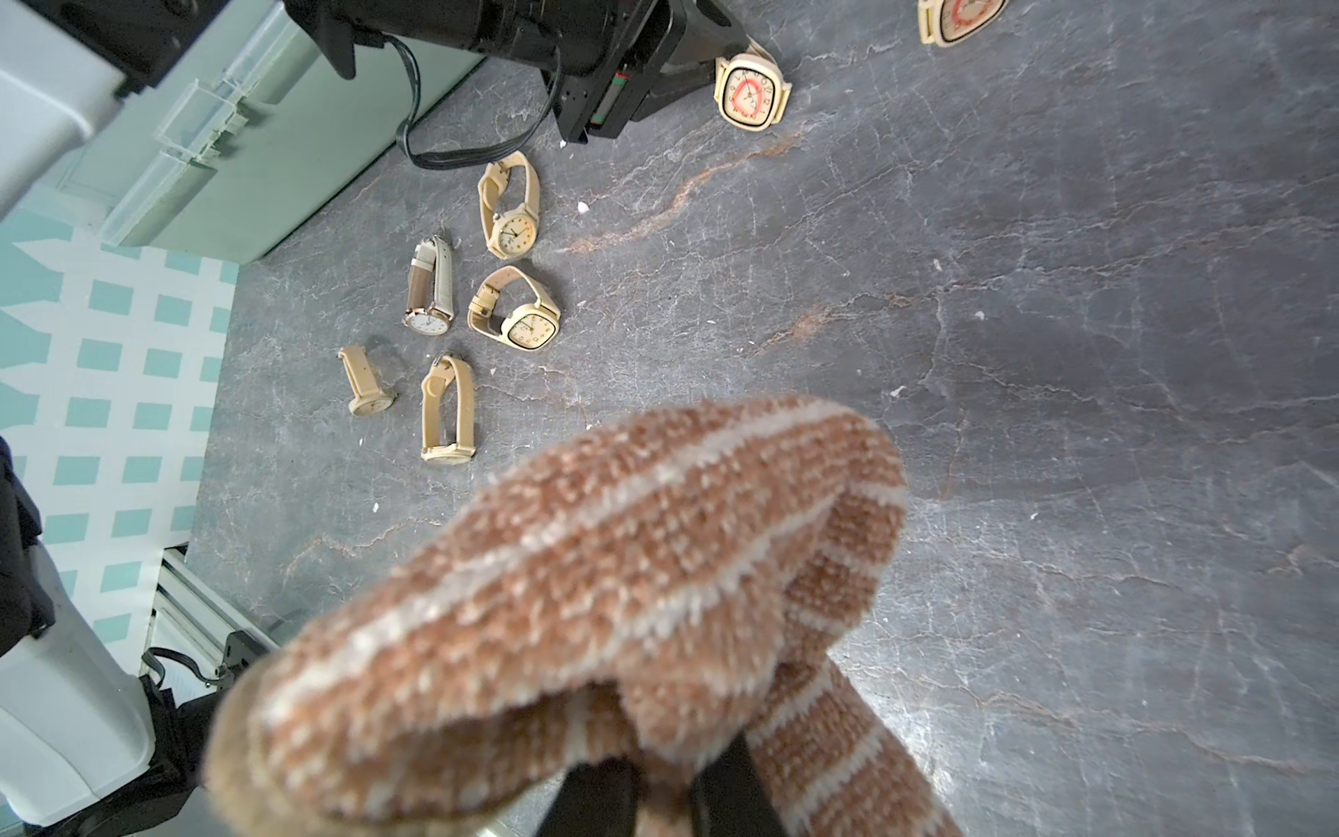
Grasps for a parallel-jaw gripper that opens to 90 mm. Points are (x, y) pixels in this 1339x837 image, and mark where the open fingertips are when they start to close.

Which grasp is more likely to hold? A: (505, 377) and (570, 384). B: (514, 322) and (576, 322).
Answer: B

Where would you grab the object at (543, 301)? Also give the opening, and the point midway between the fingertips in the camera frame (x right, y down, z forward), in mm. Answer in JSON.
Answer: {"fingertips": [[497, 365], [581, 283]], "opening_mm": 88, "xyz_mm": [-86, -53, 332]}

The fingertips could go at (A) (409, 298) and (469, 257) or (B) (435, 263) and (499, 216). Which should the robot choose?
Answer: A

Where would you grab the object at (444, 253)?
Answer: [[434, 232], [435, 342]]

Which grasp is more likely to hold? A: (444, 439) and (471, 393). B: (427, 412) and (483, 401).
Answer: B

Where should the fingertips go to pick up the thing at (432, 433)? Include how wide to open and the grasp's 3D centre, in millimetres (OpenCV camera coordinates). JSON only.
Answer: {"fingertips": [[449, 347], [451, 470]], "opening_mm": 90, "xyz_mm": [-162, 1, 366]}

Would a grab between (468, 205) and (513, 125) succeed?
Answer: Yes

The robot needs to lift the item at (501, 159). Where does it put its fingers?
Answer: [[473, 224], [493, 130]]

